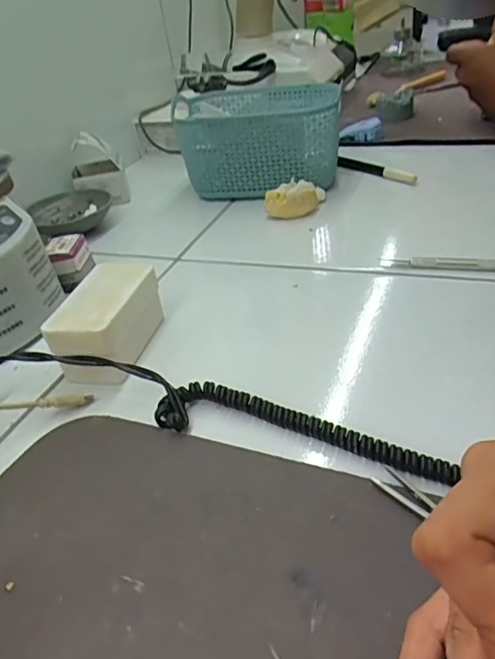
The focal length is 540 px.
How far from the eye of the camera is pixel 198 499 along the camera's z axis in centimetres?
25.5

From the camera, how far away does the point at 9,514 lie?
0.254 metres

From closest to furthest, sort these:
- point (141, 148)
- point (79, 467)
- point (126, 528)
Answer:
point (126, 528)
point (79, 467)
point (141, 148)

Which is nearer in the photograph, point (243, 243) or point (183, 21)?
point (243, 243)

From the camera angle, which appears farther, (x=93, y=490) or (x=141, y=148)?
(x=141, y=148)

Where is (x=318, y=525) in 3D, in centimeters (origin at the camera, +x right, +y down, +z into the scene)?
(3.1, 8.6, 23.0)

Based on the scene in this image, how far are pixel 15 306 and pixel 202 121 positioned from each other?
0.260 meters

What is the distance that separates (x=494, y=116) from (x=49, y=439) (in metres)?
0.584

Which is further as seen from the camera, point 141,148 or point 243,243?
point 141,148

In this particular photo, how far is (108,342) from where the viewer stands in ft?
1.042

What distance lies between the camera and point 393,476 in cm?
24.4

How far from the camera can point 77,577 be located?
0.225m

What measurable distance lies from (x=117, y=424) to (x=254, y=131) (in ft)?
1.074

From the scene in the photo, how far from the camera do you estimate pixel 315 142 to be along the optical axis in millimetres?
515

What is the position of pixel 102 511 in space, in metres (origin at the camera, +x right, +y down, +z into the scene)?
(-0.069, 0.087, 0.253)

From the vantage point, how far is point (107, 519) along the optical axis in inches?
9.82

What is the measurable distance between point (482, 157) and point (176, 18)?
0.455 metres

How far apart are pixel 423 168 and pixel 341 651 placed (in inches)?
21.44

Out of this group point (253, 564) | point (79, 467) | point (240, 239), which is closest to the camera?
point (253, 564)

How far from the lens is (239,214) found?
0.565 meters

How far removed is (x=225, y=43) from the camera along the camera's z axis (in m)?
0.896

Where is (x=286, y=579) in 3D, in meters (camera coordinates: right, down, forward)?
(0.016, 0.102, 0.212)

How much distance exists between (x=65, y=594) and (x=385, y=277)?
0.295 meters
